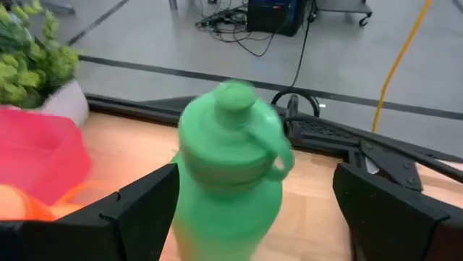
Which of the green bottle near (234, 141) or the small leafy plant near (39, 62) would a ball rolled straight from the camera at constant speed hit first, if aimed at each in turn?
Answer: The green bottle.
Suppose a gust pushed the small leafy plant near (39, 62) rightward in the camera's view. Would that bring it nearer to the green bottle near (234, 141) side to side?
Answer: Yes.
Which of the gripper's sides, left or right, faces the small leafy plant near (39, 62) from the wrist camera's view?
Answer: Left.
